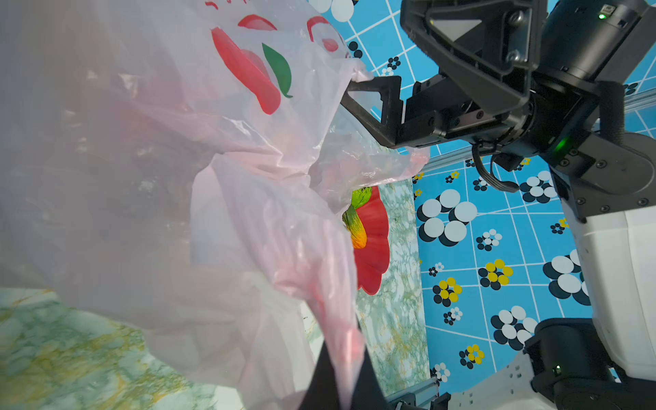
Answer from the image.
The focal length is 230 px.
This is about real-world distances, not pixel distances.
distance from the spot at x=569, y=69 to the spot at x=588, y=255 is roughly 16.0 centimeters
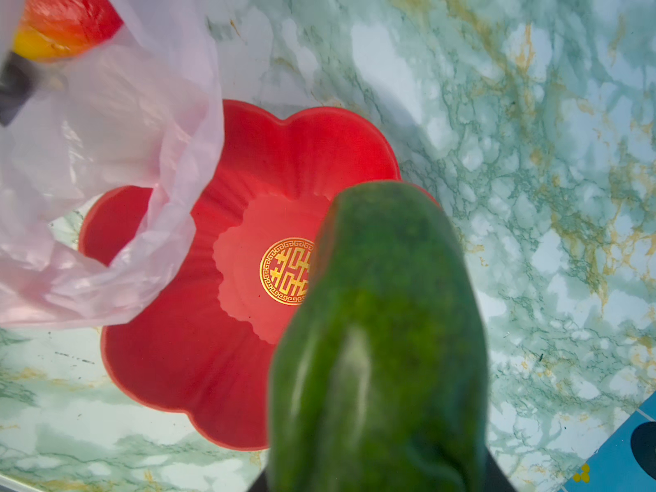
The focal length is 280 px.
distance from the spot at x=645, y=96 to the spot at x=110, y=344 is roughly 51.2 centimeters
